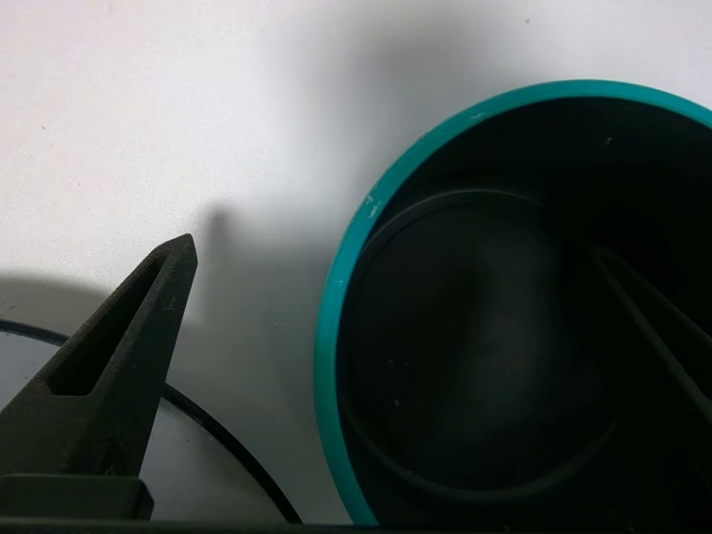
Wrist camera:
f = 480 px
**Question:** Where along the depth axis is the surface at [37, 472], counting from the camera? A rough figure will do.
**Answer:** Approx. 6 cm.

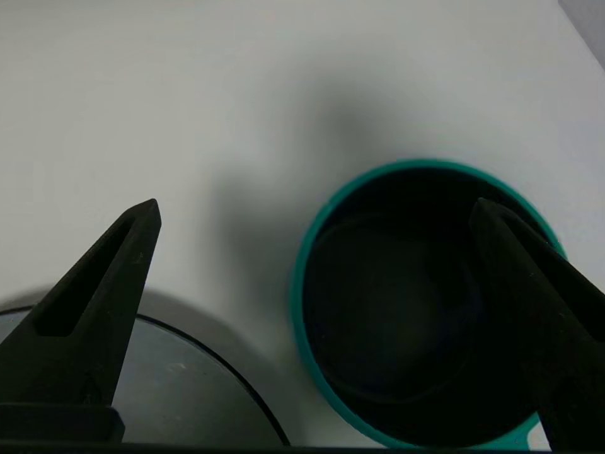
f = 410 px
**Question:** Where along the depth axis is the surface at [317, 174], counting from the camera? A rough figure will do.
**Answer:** Approx. 25 cm.

